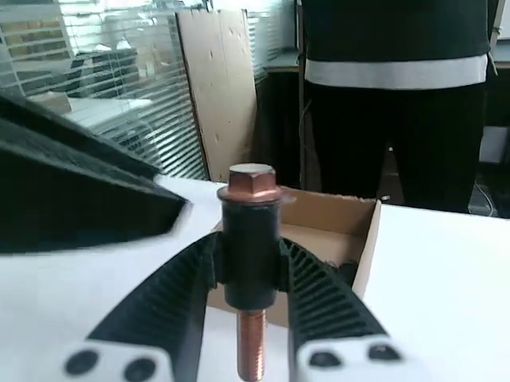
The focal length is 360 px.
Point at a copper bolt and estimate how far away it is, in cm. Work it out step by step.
Location: (250, 322)
Edges: (237, 346), (263, 346)
Size in the image = 263 - 237 = 26 px
Actual size: about 1.0 cm
Distance from the camera = focal length * actual size / size in the image = 360 * 1.0 / 26 = 13.8 cm
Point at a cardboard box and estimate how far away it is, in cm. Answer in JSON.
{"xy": [335, 227], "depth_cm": 42.5}
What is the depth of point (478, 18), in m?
0.57
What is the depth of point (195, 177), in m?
1.27
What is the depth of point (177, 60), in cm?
113.9
